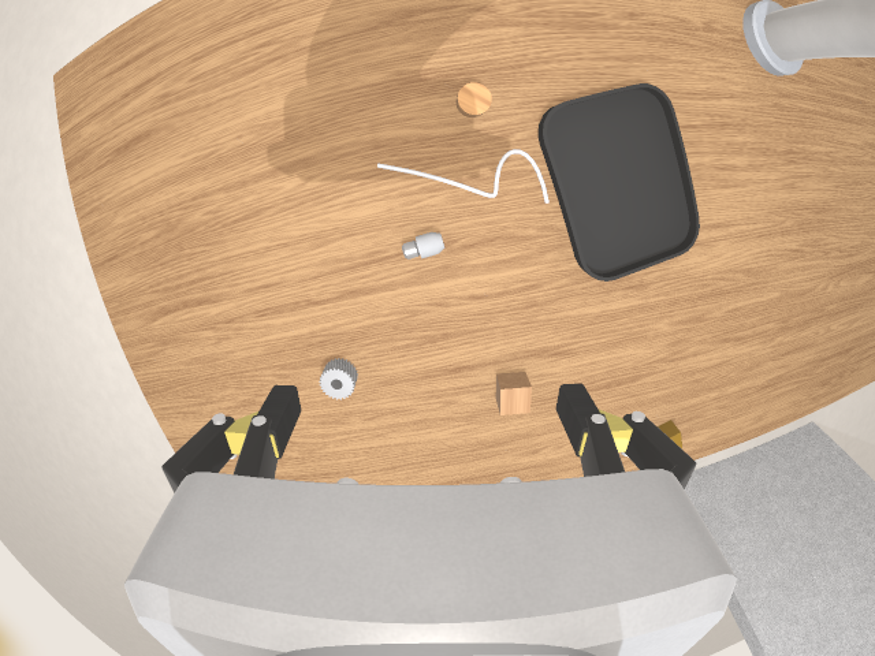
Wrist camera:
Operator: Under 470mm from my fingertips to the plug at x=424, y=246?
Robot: Yes
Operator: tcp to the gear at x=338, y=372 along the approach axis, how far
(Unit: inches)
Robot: Close to 8.5in.
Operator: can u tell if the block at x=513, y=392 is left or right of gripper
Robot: I'm going with right.
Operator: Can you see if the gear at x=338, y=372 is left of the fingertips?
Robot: Yes
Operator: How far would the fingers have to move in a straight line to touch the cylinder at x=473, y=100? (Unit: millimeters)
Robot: My estimate: 259mm.
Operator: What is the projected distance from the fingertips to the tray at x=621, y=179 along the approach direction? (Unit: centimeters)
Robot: 23.8cm along the approach axis.
